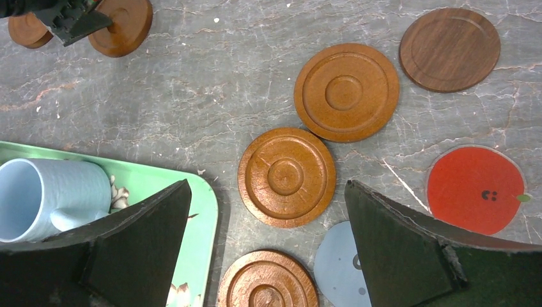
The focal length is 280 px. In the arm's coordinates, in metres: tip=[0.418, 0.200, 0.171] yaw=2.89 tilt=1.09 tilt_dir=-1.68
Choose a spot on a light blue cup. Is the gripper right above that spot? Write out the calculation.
Light blue cup: pixel (55, 191)
Where the gripper would land: (306, 195)
Offset right in the image ≈ -0.262 m
Offset up in the image ≈ 0.003 m
Image right, in the arm's axes = (cos(yaw), sin(yaw)) = (cos(2.89), sin(2.89)) = (-0.969, 0.249)
Image up, in the arm's axes = (-sin(yaw), cos(yaw)) = (-0.249, -0.969)
Move = offset right × image right + offset up × image up = -0.262 × (-0.969, 0.249) + 0.003 × (-0.249, -0.969) = (0.253, -0.068) m
Goal = tip + move = (0.418, 0.200) + (0.253, -0.068) = (0.671, 0.132) m
Length of the move = √(0.253² + (-0.068)²) = 0.262 m
Lined up (within 0.02 m)? 0.262 ≥ 0.02, so no
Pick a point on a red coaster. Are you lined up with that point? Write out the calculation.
Red coaster: pixel (477, 185)
Where the gripper would land: (306, 195)
Offset right in the image ≈ 0.162 m
Offset up in the image ≈ 0.009 m
Image right, in the arm's axes = (cos(yaw), sin(yaw)) = (cos(2.89), sin(2.89)) = (-0.969, 0.249)
Image up, in the arm's axes = (-sin(yaw), cos(yaw)) = (-0.249, -0.969)
Move = offset right × image right + offset up × image up = 0.162 × (-0.969, 0.249) + 0.009 × (-0.249, -0.969) = (-0.159, 0.032) m
Goal = tip + move = (0.418, 0.200) + (-0.159, 0.032) = (0.259, 0.232) m
Length of the move = √((-0.159)² + 0.032²) = 0.162 m
Lined up (within 0.02 m)? 0.162 ≥ 0.02, so no
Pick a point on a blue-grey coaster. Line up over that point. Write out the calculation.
Blue-grey coaster: pixel (339, 278)
Where the gripper would land: (306, 195)
Offset right in the image ≈ 0.032 m
Offset up in the image ≈ -0.083 m
Image right, in the arm's axes = (cos(yaw), sin(yaw)) = (cos(2.89), sin(2.89)) = (-0.969, 0.249)
Image up, in the arm's axes = (-sin(yaw), cos(yaw)) = (-0.249, -0.969)
Move = offset right × image right + offset up × image up = 0.032 × (-0.969, 0.249) + (-0.083) × (-0.249, -0.969) = (-0.010, 0.088) m
Goal = tip + move = (0.418, 0.200) + (-0.010, 0.088) = (0.408, 0.288) m
Length of the move = √((-0.010)² + 0.088²) = 0.089 m
Already lined up (within 0.02 m)? 0.089 ≥ 0.02, so no
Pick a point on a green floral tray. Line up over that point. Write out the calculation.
Green floral tray: pixel (142, 178)
Where the gripper would land: (306, 195)
Offset right in the image ≈ -0.214 m
Offset up in the image ≈ 0.024 m
Image right, in the arm's axes = (cos(yaw), sin(yaw)) = (cos(2.89), sin(2.89)) = (-0.969, 0.249)
Image up, in the arm's axes = (-sin(yaw), cos(yaw)) = (-0.249, -0.969)
Move = offset right × image right + offset up × image up = -0.214 × (-0.969, 0.249) + 0.024 × (-0.249, -0.969) = (0.201, -0.077) m
Goal = tip + move = (0.418, 0.200) + (0.201, -0.077) = (0.619, 0.123) m
Length of the move = √(0.201² + (-0.077)²) = 0.215 m
Already lined up (within 0.02 m)? 0.215 ≥ 0.02, so no
